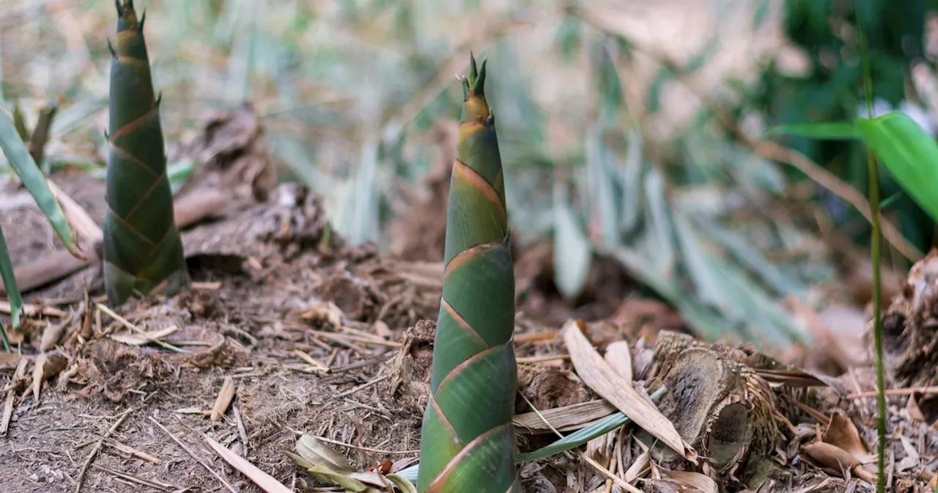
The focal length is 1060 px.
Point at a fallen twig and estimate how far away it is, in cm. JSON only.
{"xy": [99, 449], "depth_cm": 74.2}
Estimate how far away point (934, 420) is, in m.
0.883
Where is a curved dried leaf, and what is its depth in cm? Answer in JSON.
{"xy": [322, 453], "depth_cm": 73.8}
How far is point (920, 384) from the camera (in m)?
0.917
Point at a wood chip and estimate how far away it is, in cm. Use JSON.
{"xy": [621, 392], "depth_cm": 77.9}
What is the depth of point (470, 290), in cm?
64.9
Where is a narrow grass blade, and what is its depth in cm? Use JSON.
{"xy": [562, 442], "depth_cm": 70.8}
